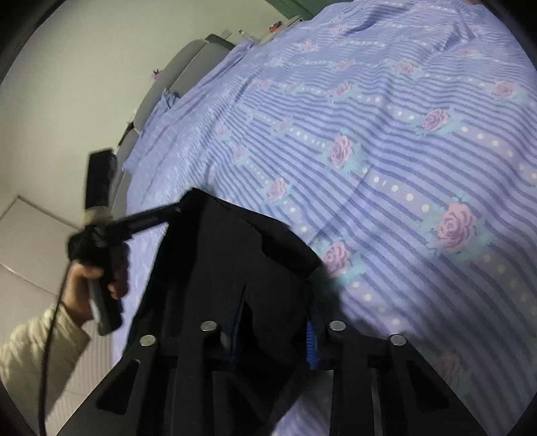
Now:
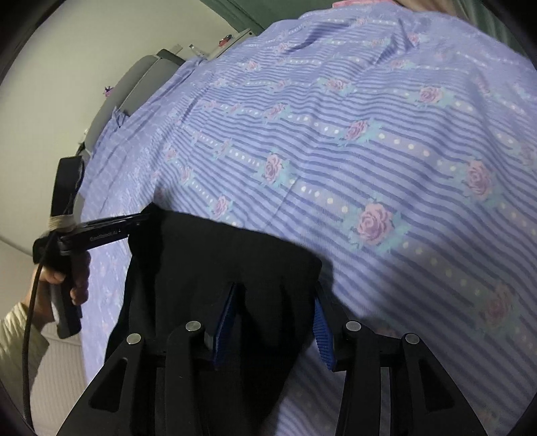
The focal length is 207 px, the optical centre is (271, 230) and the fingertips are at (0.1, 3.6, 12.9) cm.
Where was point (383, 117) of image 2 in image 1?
[462, 108]
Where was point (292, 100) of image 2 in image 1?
[359, 79]
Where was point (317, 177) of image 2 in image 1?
[393, 168]
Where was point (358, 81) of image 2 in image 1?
[428, 66]
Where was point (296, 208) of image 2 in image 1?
[368, 201]
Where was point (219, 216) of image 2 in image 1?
[275, 199]
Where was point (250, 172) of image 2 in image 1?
[314, 153]
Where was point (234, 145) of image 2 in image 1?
[295, 123]
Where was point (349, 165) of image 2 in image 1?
[431, 158]
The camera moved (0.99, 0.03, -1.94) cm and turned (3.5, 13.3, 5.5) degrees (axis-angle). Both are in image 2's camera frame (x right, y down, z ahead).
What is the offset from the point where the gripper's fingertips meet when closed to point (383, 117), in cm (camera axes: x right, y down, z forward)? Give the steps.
Match in image 1: (462, 108)
Lens distortion: too large to triangulate
Depth: about 11.0 cm
Right of the camera: about 7.6 cm
Down from the camera: about -7.7 cm
Offset = (right, down, depth) - fingertips = (7.6, -7.7, 11.0) - (0.1, 3.6, 12.9) = (7.5, -11.3, -1.9) cm
If I closed now, would that point be between the fingertips? no
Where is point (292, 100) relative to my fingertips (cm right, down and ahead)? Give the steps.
Match in image 1: (359, 79)
Lens distortion: too large to triangulate
Depth: about 16.7 cm
Right of the camera: about 2.0 cm
Down from the camera: about -12.3 cm
Offset = (right, down, depth) - fingertips = (2.0, -12.3, 16.7) - (0.1, 3.6, 12.9) = (1.9, -15.9, 3.8) cm
If I closed now, would that point be between the fingertips? no
